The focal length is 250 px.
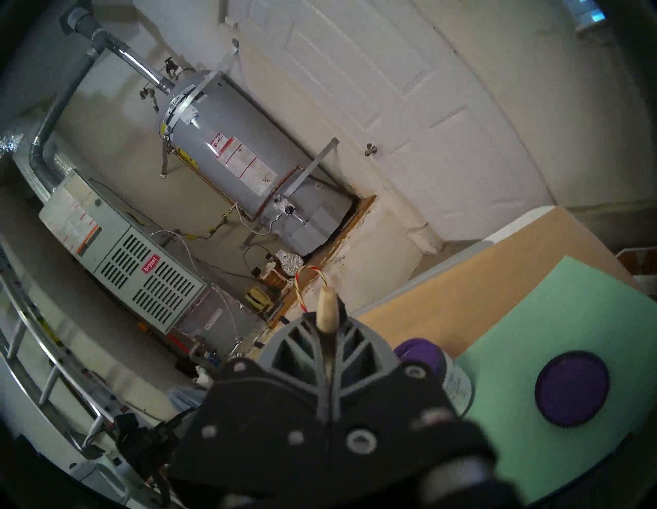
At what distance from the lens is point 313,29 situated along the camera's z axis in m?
1.016

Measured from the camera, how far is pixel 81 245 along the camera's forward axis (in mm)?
1112

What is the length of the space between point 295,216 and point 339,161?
1.647 feet

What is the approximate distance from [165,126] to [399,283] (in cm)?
193.8

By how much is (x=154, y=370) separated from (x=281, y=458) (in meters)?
1.773

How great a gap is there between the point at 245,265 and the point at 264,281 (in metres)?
0.474

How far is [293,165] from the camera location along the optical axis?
65.75 inches

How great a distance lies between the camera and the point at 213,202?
80.27 inches

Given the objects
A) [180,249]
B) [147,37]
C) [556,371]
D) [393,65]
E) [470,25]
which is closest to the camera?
[556,371]

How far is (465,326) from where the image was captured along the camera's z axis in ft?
1.037

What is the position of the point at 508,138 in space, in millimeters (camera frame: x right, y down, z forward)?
(707, -421, 865)

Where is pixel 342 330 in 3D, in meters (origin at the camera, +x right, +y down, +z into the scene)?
(0.007, 0.035, 0.104)

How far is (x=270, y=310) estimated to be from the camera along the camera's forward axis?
158.6cm

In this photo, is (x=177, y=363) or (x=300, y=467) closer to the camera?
(x=300, y=467)

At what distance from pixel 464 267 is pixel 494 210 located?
107.3 cm

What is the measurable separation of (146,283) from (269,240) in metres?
1.051

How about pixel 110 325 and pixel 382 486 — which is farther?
pixel 110 325

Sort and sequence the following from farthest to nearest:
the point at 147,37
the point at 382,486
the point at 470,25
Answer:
the point at 147,37
the point at 470,25
the point at 382,486

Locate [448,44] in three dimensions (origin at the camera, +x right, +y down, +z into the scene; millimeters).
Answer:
(417, -692, 727)

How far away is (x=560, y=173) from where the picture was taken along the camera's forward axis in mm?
795

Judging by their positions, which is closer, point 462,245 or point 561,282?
point 561,282

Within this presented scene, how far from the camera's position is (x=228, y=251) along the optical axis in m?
2.081

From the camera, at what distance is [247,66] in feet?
4.889
